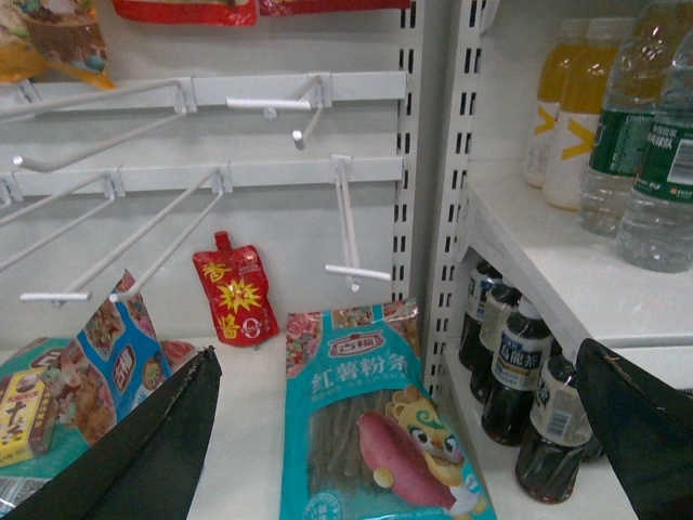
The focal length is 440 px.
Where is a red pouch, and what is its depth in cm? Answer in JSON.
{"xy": [235, 291], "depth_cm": 61.9}
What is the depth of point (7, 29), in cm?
41.3
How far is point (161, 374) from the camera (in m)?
0.434
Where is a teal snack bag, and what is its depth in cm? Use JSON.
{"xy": [368, 423], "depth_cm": 46.4}
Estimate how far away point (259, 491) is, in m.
0.446
